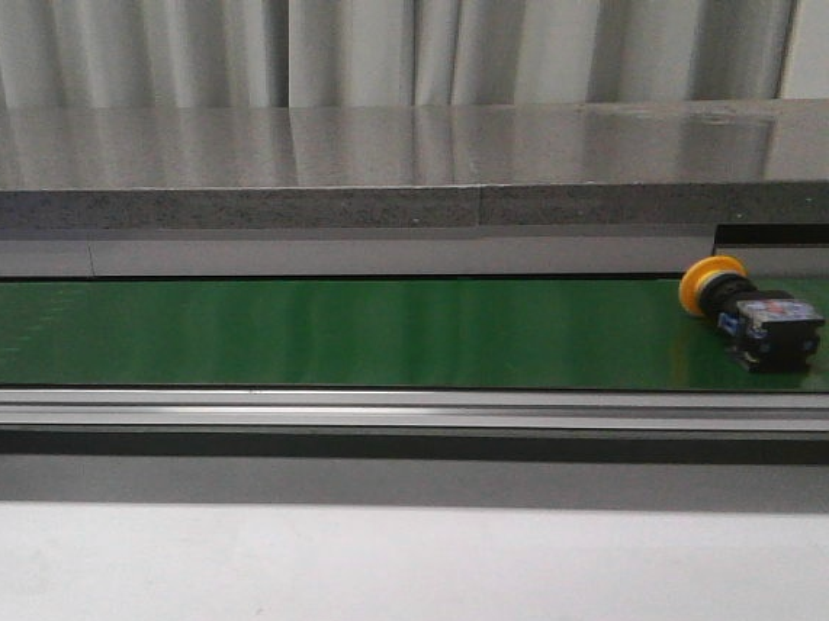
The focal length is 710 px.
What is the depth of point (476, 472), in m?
0.40
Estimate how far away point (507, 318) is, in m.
0.43
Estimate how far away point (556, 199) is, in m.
0.64
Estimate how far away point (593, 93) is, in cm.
121.5
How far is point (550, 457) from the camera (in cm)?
41.4
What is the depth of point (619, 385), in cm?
35.2
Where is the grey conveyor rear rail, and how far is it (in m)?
(732, 250), 0.671 m
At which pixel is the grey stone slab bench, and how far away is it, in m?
(762, 158), 1.210 m
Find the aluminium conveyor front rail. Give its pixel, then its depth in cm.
(137, 409), 36.9 cm
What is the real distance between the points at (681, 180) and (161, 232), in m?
0.48
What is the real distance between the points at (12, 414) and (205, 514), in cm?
11.4
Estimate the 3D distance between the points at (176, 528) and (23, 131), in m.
1.16
